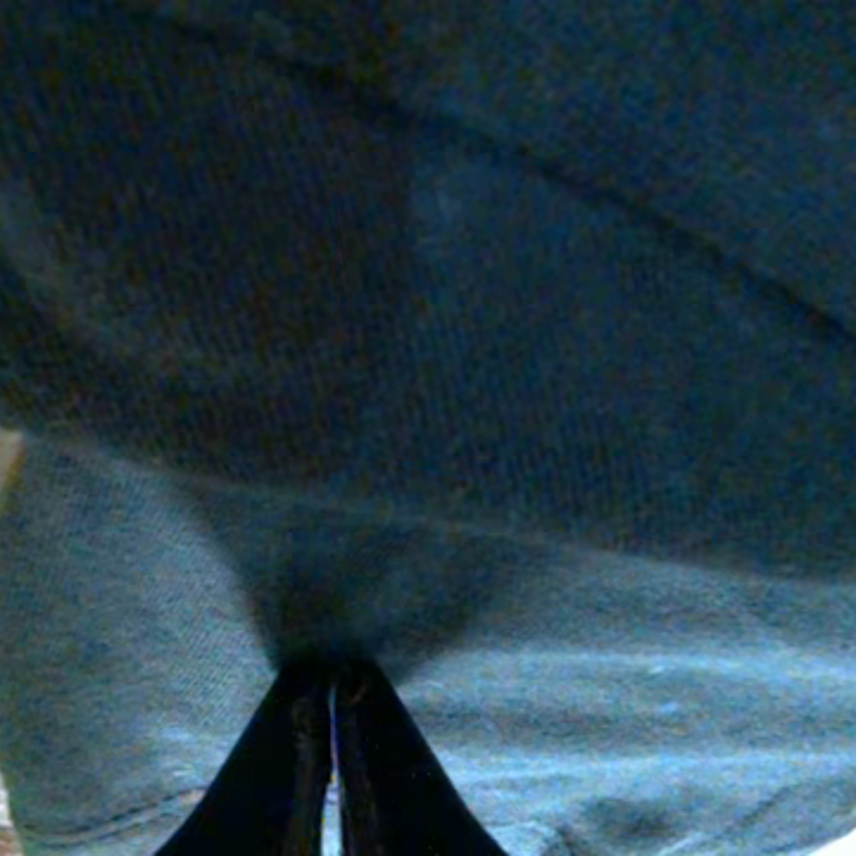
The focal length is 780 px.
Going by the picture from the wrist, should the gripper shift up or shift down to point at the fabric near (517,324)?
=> up
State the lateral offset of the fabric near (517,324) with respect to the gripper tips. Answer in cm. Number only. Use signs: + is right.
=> +1.6
